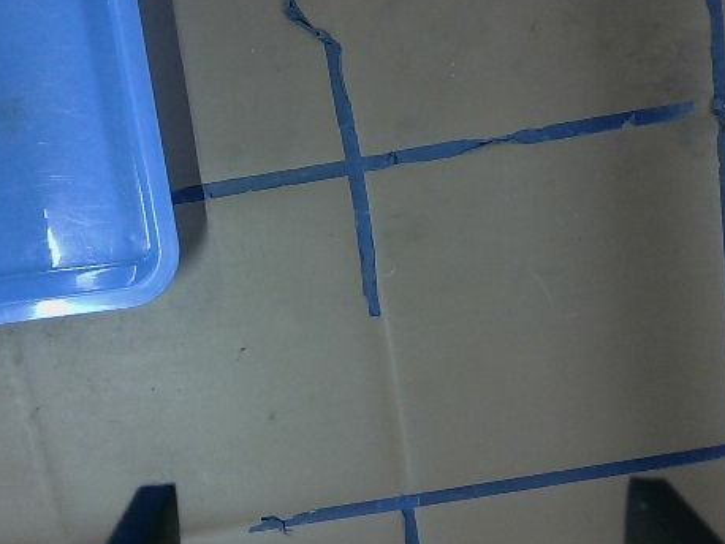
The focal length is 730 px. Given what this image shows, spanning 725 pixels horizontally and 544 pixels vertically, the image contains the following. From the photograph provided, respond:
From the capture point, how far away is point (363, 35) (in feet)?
1.47

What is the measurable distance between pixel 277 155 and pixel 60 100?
0.14 metres

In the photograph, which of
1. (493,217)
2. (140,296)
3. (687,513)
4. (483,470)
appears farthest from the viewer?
(483,470)

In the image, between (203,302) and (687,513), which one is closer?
(687,513)

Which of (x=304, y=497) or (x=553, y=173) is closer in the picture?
(x=553, y=173)

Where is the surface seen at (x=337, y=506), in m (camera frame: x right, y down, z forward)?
(-0.017, 0.165, 0.525)

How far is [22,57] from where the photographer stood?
444mm

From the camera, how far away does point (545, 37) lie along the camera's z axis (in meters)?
0.45

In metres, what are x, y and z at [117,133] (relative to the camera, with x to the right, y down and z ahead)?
(-0.155, -0.088, 0.457)

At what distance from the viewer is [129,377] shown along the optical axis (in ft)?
1.63

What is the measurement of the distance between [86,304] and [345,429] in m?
0.19

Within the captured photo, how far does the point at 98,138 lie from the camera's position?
45.8cm

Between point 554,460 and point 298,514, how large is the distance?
0.602 ft

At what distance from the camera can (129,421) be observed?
50.5 cm

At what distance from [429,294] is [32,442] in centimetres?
29.1

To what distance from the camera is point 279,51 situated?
1.472 ft

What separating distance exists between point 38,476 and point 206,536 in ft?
0.41

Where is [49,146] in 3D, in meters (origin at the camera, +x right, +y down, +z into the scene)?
(-0.199, -0.080, 0.458)

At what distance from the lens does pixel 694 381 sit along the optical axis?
0.51 m

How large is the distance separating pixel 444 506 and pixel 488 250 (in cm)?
18.6

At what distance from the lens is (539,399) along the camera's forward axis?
509 mm

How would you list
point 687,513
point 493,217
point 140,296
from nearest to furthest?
1. point 687,513
2. point 140,296
3. point 493,217

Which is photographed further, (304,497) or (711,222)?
(304,497)
